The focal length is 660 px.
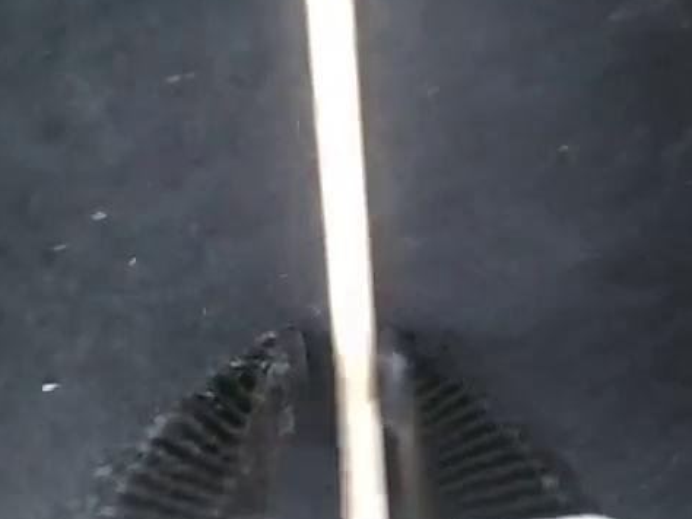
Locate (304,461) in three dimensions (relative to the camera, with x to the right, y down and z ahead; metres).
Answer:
(-0.008, 0.040, 0.130)

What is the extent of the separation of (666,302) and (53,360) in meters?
0.111

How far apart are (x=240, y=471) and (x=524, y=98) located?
7.1 centimetres

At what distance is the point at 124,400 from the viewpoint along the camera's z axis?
0.125m

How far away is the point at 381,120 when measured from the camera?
104 millimetres

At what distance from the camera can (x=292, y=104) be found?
0.103 m

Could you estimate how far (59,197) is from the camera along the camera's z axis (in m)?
0.109

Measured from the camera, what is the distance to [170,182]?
0.355 feet

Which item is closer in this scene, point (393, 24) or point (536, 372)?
point (393, 24)

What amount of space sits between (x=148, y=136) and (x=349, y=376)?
0.053 m

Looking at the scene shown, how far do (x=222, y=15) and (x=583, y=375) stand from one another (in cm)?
8.9

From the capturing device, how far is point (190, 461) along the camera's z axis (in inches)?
3.74

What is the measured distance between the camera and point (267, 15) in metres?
0.098

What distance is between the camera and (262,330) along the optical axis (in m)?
0.119

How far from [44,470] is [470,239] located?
9.3 cm

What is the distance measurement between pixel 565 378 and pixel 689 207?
0.124 feet

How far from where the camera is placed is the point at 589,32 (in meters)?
0.099

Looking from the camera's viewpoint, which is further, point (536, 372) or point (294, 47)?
point (536, 372)

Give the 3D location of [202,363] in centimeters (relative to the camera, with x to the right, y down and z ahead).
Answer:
(-2.6, 1.9, 12.2)

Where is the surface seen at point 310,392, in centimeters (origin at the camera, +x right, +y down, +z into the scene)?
(-0.7, 2.5, 12.2)
